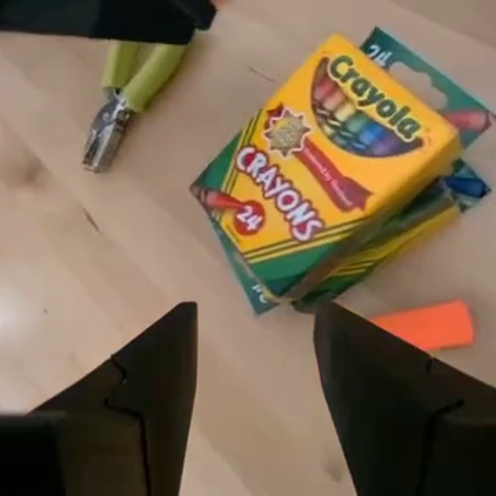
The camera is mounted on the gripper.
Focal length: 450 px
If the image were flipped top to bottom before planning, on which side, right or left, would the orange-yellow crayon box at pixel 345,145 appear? right
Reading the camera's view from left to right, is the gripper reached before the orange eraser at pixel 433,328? yes
